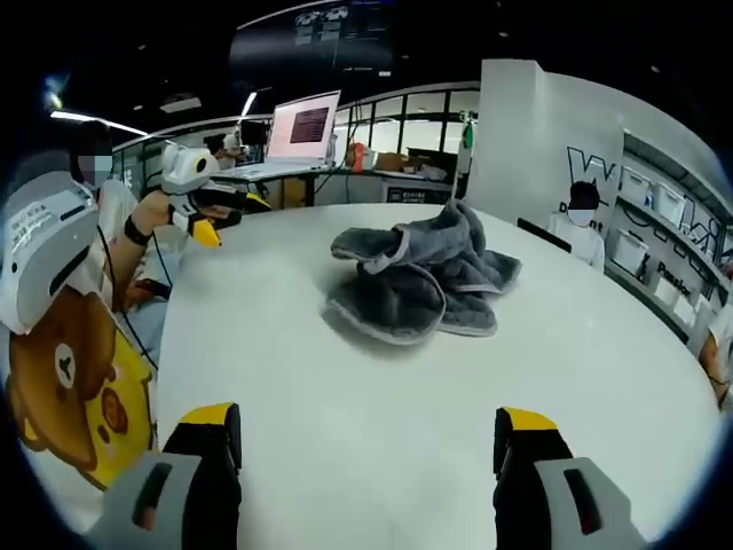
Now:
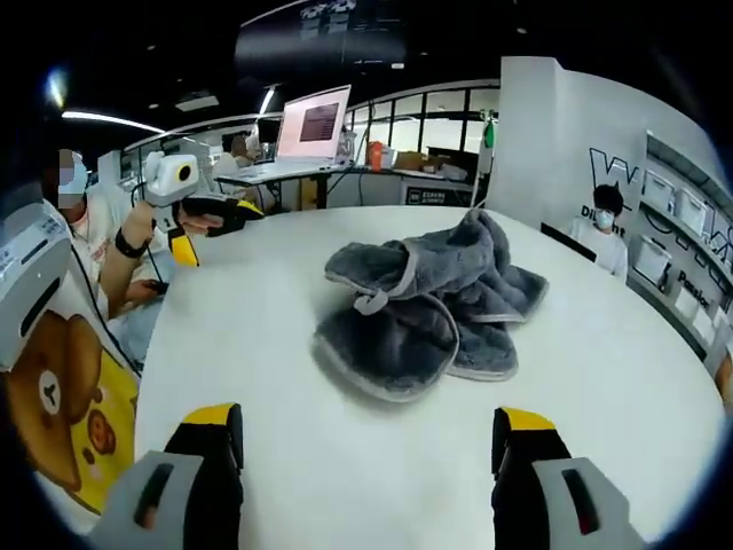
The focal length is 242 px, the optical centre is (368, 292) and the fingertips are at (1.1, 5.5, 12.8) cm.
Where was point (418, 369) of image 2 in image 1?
[413, 323]
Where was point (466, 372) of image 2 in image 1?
[453, 328]
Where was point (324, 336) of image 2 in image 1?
[334, 300]
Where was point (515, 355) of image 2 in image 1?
[494, 317]
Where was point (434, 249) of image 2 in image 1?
[422, 229]
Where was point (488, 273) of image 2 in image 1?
[467, 251]
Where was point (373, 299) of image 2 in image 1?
[378, 262]
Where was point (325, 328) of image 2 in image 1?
[333, 295]
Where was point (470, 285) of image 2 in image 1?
[452, 259]
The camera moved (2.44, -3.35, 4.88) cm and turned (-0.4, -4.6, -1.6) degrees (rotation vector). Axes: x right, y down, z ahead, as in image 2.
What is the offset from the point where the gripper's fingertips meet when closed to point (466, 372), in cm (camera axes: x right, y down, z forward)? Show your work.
In image 1: (453, 328)
Lens distortion: too large to triangulate
Depth ≈ 20.4 cm
Right of the camera ≈ 9.1 cm
Down from the camera ≈ 7.5 cm
From the fingertips = (right, down, depth) − fingertips = (9.1, 7.5, 20.4) − (1.1, 5.5, 12.8) = (8.0, 2.0, 7.6) cm
If I closed now, would that point be between the fingertips? no
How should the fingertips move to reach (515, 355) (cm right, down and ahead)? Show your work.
In image 1: (494, 317)
Lens distortion: too large to triangulate
Depth ≈ 21.8 cm
Right of the camera ≈ 15.8 cm
Down from the camera ≈ 6.7 cm
From the fingertips = (right, down, depth) − fingertips = (15.8, 6.7, 21.8) − (1.1, 5.5, 12.8) = (14.7, 1.2, 9.0) cm
If I closed now, would that point be between the fingertips? no
